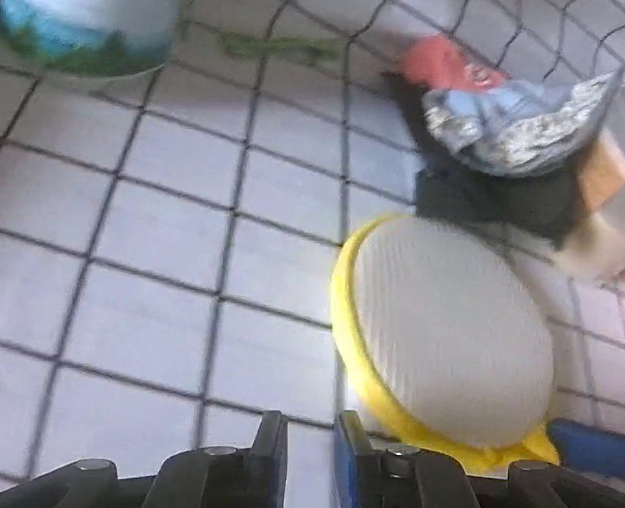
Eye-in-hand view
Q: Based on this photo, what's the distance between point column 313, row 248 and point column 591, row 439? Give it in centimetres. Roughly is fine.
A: 13
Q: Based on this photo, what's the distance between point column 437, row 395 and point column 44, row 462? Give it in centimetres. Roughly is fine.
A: 13
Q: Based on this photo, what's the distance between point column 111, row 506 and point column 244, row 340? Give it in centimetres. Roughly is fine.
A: 11
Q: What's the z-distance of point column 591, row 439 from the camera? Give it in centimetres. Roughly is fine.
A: 20
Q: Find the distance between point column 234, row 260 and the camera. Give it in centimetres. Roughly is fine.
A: 21
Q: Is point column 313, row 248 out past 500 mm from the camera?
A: no
